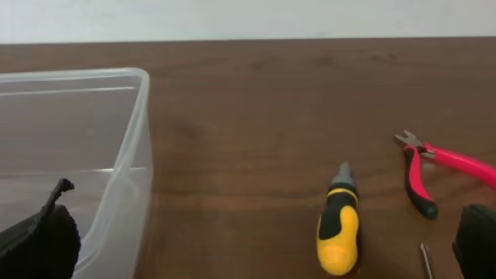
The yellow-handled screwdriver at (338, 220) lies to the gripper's right.
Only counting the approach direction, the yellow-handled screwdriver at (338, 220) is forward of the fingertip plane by 14 centimeters.
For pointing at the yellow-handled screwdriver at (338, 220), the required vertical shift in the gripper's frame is down.
